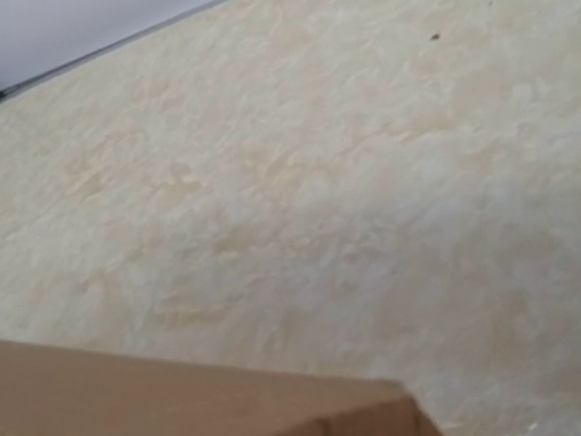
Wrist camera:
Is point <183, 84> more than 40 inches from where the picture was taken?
Nope.
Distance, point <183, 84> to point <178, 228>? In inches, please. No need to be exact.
Approx. 6 inches.
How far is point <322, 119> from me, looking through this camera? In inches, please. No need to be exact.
Approx. 18 inches.
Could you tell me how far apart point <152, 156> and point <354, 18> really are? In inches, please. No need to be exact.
Approx. 8 inches.
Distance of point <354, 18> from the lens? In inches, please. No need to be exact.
Approx. 20 inches.
